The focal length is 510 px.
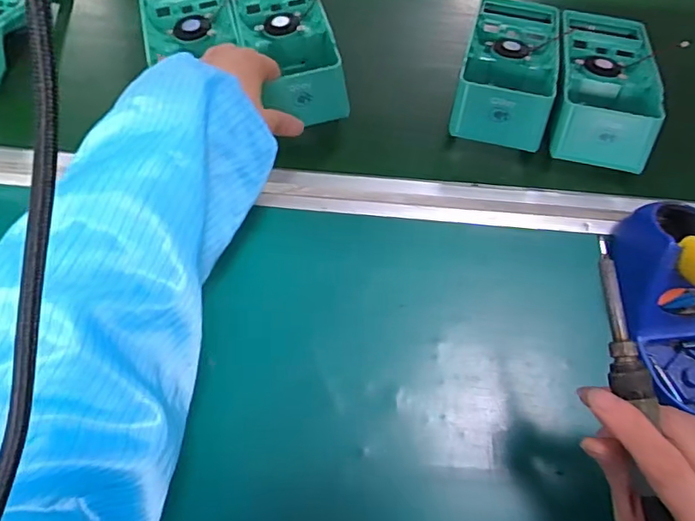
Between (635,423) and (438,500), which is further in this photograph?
(438,500)

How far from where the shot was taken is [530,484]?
1.183ft

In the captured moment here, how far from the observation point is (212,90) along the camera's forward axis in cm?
32.5

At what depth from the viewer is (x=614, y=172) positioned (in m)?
0.427

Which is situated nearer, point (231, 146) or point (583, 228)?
point (231, 146)

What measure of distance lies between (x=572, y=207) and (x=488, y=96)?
118mm

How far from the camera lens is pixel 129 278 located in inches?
10.80

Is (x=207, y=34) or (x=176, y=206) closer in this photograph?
(x=176, y=206)

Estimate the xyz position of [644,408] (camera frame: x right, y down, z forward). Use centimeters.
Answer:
(14.3, 7.1, 23.6)

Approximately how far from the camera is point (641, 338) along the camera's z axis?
0.355m

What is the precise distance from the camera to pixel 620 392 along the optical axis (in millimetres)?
249

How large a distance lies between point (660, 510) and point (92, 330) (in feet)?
0.920

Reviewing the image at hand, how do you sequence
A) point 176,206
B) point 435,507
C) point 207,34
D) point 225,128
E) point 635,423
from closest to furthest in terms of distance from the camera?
point 635,423 < point 176,206 < point 225,128 < point 435,507 < point 207,34

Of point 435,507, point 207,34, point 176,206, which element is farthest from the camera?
point 207,34

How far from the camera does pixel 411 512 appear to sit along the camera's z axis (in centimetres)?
39.2

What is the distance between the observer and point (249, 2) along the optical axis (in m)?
0.498

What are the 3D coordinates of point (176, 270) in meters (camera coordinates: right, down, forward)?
(-0.095, 0.005, 0.289)

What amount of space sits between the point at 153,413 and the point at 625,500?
245 millimetres

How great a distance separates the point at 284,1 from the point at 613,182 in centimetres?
35.2

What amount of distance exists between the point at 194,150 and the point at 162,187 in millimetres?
31

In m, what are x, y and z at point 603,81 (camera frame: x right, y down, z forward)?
(0.236, -0.165, 0.456)

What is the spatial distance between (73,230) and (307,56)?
0.304m

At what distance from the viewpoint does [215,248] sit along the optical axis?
1.191 ft
